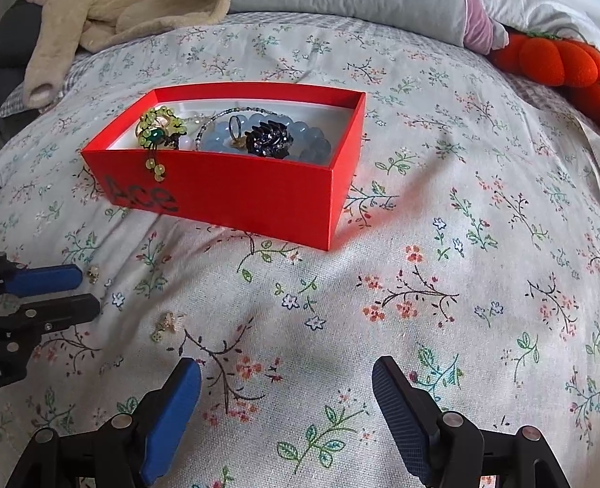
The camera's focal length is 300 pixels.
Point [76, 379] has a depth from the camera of 12 centimeters.
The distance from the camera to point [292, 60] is 36 centimeters.
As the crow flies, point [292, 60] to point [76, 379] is 43 centimeters.
